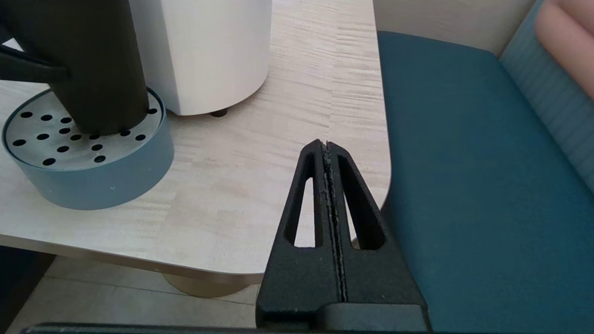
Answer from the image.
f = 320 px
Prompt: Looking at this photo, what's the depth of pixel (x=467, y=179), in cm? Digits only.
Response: 72.4

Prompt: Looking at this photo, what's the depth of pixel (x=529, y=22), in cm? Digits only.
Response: 106.5

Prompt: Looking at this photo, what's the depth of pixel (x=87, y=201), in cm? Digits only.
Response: 25.6

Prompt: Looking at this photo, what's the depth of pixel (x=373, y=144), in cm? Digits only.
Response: 34.9

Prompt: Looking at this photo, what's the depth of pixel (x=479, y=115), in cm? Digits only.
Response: 88.9

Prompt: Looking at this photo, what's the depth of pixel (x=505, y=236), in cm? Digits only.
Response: 62.7

